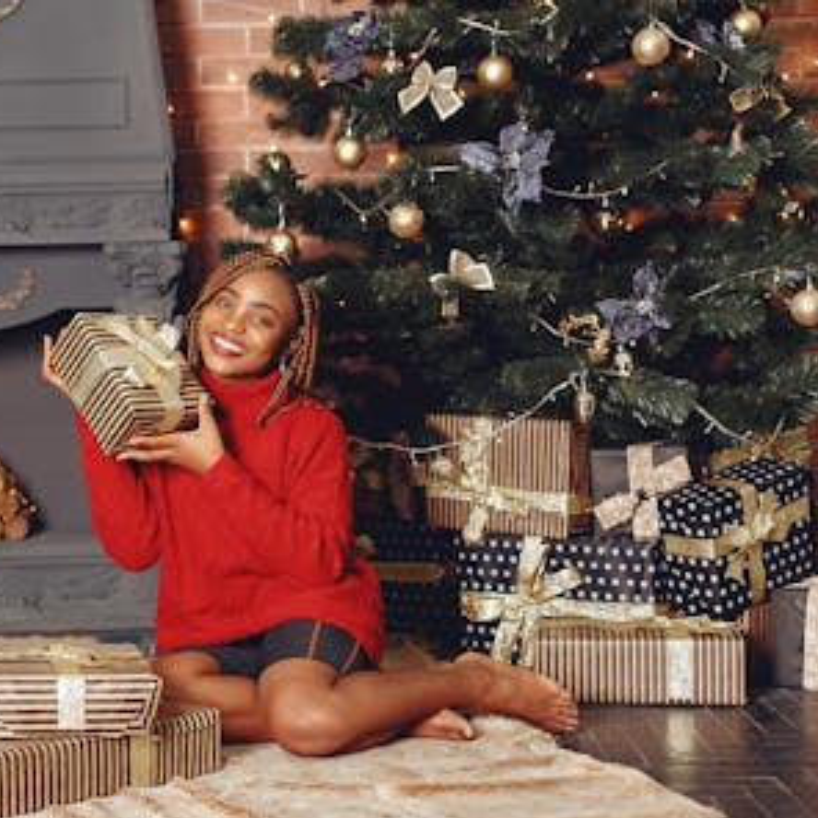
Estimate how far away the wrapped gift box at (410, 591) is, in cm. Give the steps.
Edges: (433, 528), (434, 654)
Actual size ≈ 31.4 cm
Apparent size = √((434 - 433)² + (654 - 528)²) = 126 px
Focal length ≈ 1880 px
Depth = focal length · actual size / apparent size = 1880 · 31.4 / 126 = 468.5 cm
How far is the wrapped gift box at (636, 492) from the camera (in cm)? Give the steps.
Edges: (602, 476), (692, 476)
Actual size ≈ 21.3 cm
Apparent size = 692 - 602 = 90 px
Depth = focal length · actual size / apparent size = 1880 · 21.3 / 90 = 444.9 cm
